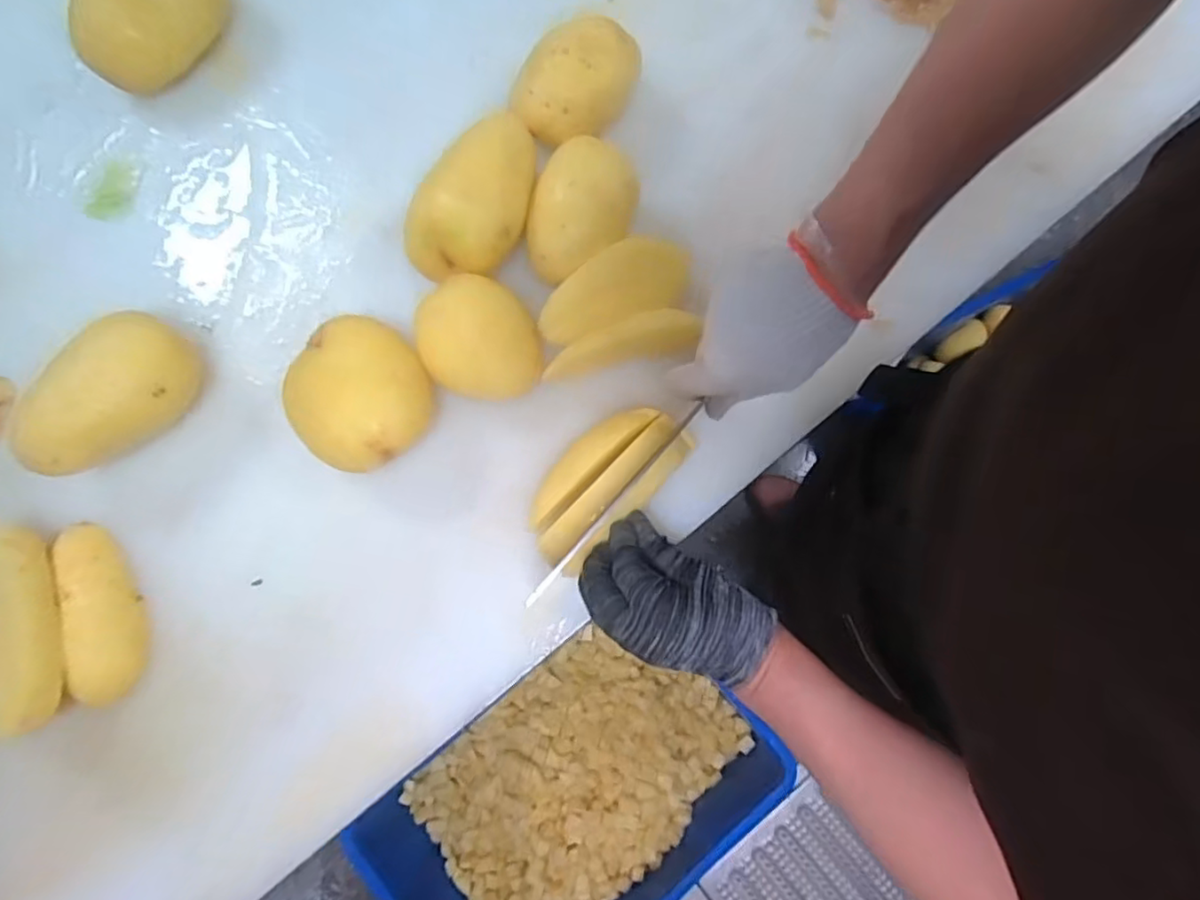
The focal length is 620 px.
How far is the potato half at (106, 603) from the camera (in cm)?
42.8
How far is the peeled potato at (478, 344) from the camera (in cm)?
45.8
